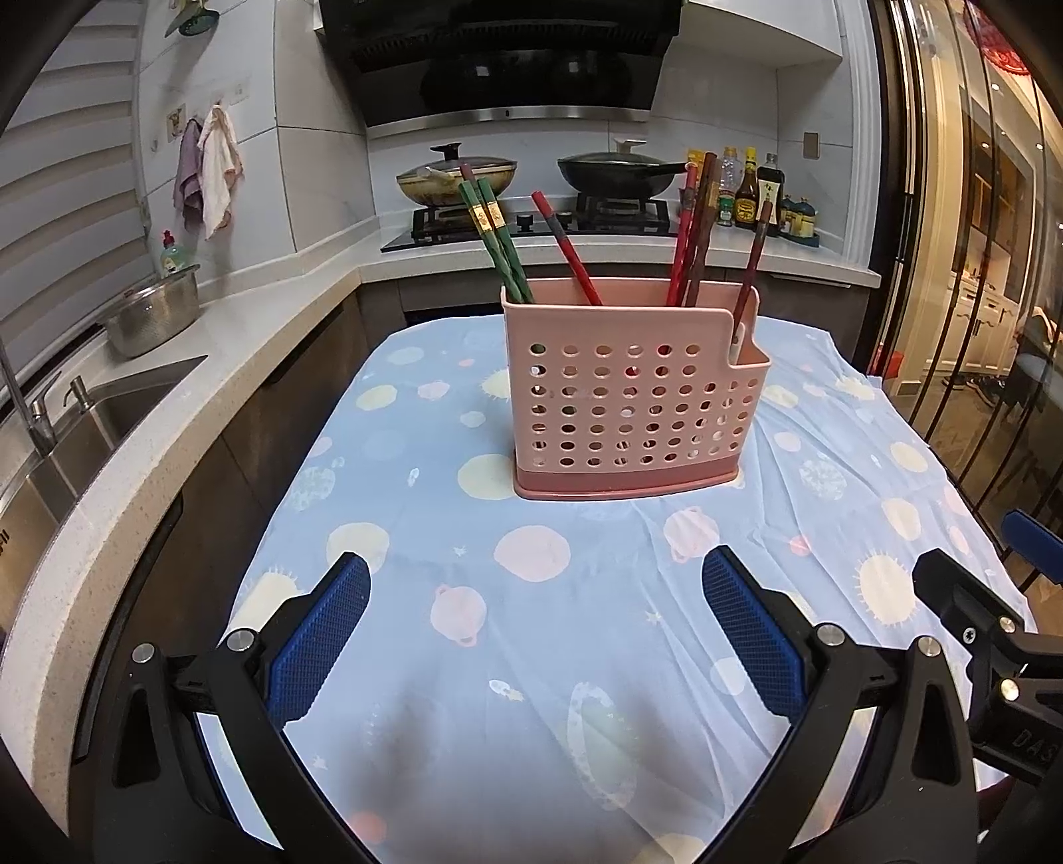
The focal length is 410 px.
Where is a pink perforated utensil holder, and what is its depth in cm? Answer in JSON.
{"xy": [629, 397], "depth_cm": 25.2}
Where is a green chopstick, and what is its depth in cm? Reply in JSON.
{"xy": [485, 187], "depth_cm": 23.9}
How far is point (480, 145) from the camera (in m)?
1.070
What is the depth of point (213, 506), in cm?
34.5
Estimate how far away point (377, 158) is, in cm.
106.4
